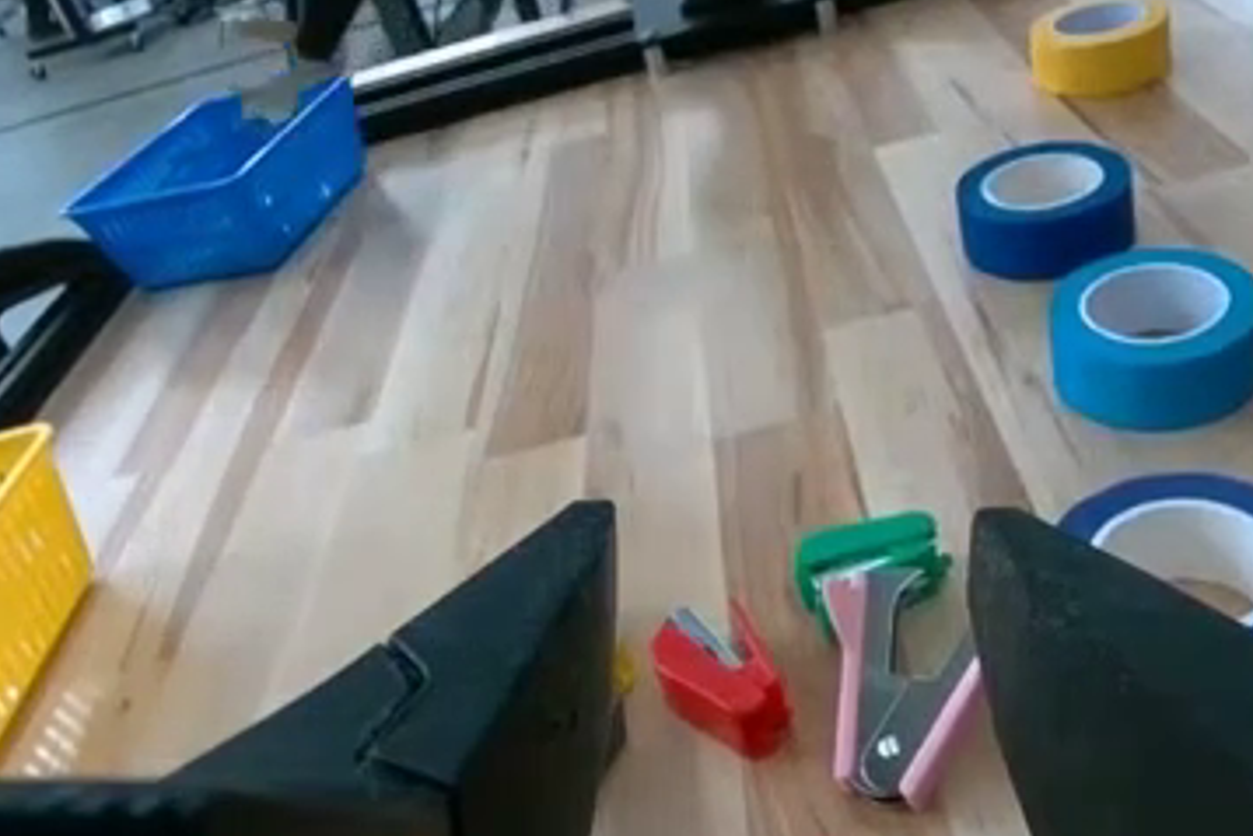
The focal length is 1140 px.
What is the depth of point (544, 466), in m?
0.390
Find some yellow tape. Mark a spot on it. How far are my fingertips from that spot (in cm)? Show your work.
Where the fingertips would meet: at (802, 579), depth ≈ 11.0 cm
Yellow tape: at (1097, 40), depth ≈ 50.7 cm
Ahead = object depth − fingertip depth = 50.7 − 11.0 = 39.7 cm
Right of the fingertips ≈ 16.9 cm
Down from the fingertips ≈ -17.2 cm
Total distance = √(ahead² + right² + down²) = √(39.7² + 16.9² + (-17.2)²) = 46.4 cm
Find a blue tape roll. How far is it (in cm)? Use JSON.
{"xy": [1191, 526], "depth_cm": 26.7}
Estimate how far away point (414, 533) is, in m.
0.379
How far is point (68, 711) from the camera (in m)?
0.347
